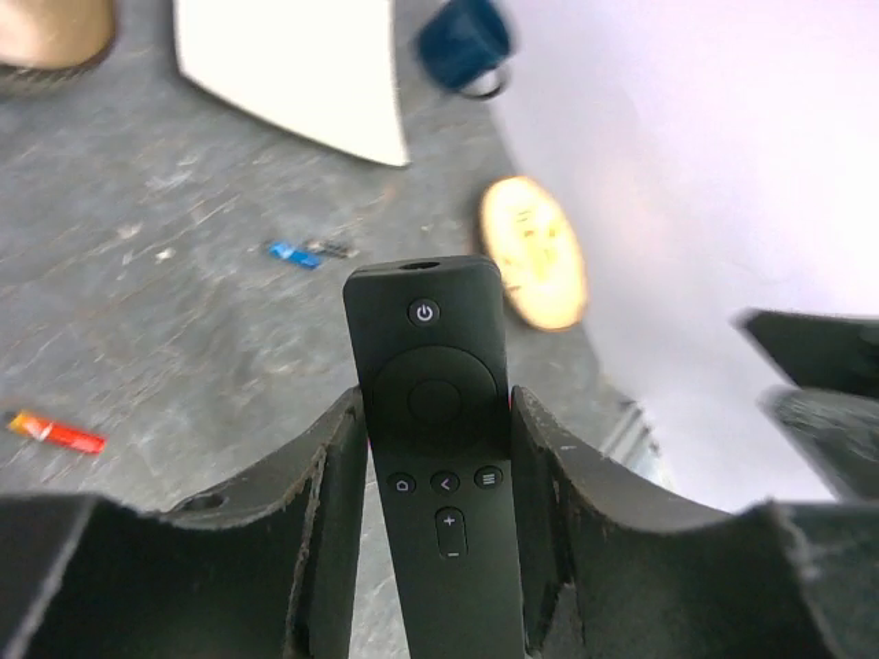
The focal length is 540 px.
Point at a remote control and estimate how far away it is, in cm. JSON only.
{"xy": [426, 319], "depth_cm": 12.6}
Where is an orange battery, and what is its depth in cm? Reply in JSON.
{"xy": [41, 429], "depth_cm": 27.3}
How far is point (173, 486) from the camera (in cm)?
31.7
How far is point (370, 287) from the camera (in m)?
0.123
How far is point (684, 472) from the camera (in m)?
0.782
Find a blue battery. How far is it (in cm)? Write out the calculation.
Pixel: (282, 250)
Edges: (269, 246), (319, 263)
Apparent size = √((319 − 269)² + (263 − 246)²) = 53 px
Real size ≈ 4.2 cm
Distance = focal length × real size / apparent size = 540 × 4.2 / 53 = 42.8 cm
